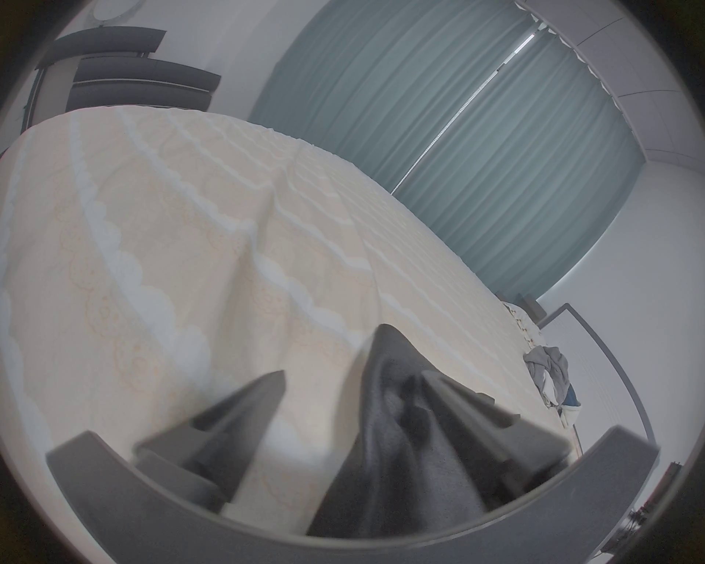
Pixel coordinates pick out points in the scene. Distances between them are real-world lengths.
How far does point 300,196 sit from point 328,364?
7.98 inches

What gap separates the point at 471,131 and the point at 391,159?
25.74 inches

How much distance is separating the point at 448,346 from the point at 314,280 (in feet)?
0.569

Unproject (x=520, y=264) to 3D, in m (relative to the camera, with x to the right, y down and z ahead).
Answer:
(1.475, -0.156, 1.331)

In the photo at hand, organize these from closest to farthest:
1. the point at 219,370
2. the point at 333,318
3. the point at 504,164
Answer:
the point at 219,370
the point at 333,318
the point at 504,164

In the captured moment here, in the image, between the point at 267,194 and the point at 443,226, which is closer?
the point at 267,194

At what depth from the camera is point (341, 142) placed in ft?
4.355

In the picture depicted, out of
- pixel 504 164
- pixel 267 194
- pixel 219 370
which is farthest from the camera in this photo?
pixel 504 164

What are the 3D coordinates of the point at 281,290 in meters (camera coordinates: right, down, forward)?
(-0.043, 0.005, 0.111)

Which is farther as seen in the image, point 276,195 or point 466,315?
point 466,315

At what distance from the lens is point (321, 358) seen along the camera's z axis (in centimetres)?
9.8

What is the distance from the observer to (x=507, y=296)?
1.496 meters

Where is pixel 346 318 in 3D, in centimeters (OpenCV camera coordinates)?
(-0.4, 2.5, 13.0)

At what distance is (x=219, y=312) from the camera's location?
0.078 meters

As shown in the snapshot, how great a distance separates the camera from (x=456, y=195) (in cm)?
127.1

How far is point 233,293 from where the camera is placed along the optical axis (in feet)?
0.292

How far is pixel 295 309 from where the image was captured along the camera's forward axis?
109mm

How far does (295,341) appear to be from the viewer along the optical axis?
0.095 metres

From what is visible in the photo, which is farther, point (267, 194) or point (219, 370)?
point (267, 194)

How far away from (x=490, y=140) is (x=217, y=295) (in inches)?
69.58

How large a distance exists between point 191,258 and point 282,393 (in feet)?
0.274

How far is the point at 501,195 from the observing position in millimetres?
1154

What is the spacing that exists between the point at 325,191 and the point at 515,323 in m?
1.407
